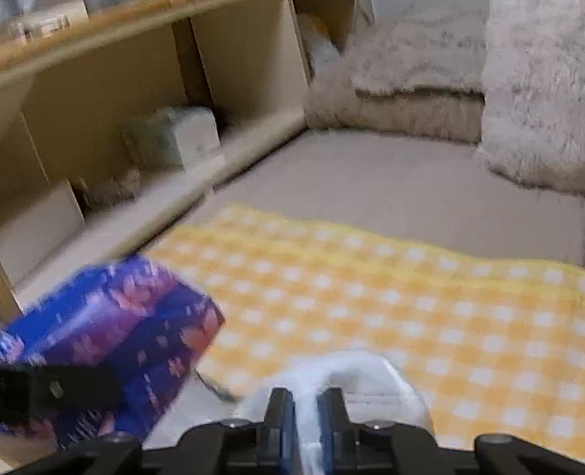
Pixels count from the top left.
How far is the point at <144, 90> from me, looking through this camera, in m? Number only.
0.994
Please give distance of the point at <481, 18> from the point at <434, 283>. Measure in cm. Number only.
51.2
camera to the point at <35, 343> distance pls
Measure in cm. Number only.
21.1
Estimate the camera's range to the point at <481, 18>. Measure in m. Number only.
0.796
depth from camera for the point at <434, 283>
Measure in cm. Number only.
53.6
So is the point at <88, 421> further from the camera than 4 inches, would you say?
yes
